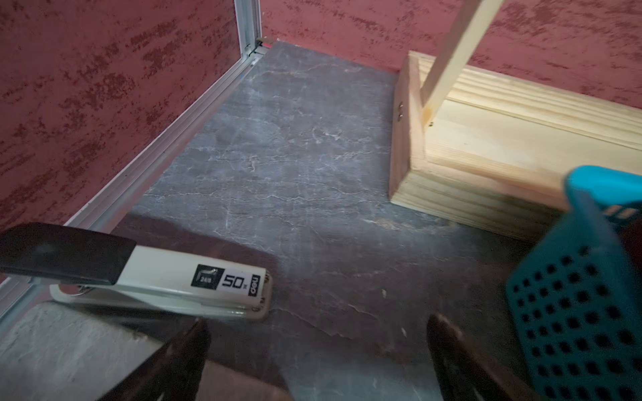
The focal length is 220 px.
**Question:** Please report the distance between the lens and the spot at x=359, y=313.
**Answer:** 7.1 in

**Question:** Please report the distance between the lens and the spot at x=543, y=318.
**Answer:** 6.1 in

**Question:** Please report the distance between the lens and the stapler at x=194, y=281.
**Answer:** 5.4 in

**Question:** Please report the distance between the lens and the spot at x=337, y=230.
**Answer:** 8.6 in

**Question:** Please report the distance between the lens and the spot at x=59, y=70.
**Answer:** 7.7 in

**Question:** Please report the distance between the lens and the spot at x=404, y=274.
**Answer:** 8.0 in

